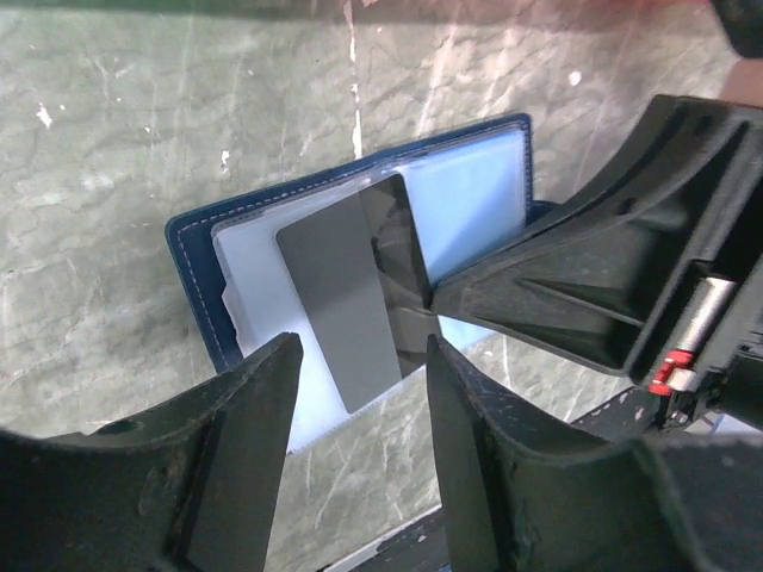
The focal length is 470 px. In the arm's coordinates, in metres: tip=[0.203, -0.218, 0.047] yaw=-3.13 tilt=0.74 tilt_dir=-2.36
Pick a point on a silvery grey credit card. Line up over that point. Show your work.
Silvery grey credit card: pixel (346, 298)
Spot straight below the gripper: (334, 309)
Error right in the image ≈ 0.005 m
Error up in the image ≈ 0.003 m
Image right, in the arm's axes = (cos(yaw), sin(yaw)) = (cos(-3.13), sin(-3.13)) = (-1.000, -0.012)
Image up, in the arm's axes = (-sin(yaw), cos(yaw)) = (0.012, -1.000)
Move = error right × image right + error up × image up = 0.005 × (-1.000, -0.012) + 0.003 × (0.012, -1.000) = (-0.005, -0.003) m
Target = tip + move = (0.203, -0.218) + (-0.005, -0.003) = (0.198, -0.221) m
Length of the move = √((-0.005)² + (-0.003)²) = 0.006 m
Lined up already (within 0.02 m)? 0.006 < 0.02, so yes
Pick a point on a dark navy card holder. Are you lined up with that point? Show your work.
Dark navy card holder: pixel (196, 275)
Spot straight below the gripper: (334, 309)
Error right in the image ≈ -0.046 m
Error up in the image ≈ 0.021 m
Image right, in the arm's axes = (cos(yaw), sin(yaw)) = (cos(-3.13), sin(-3.13)) = (-1.000, -0.012)
Image up, in the arm's axes = (-sin(yaw), cos(yaw)) = (0.012, -1.000)
Move = error right × image right + error up × image up = -0.046 × (-1.000, -0.012) + 0.021 × (0.012, -1.000) = (0.046, -0.020) m
Target = tip + move = (0.203, -0.218) + (0.046, -0.020) = (0.249, -0.238) m
Length of the move = √(0.046² + (-0.020)²) = 0.050 m
Lined up (within 0.02 m)? 0.050 ≥ 0.02, so no
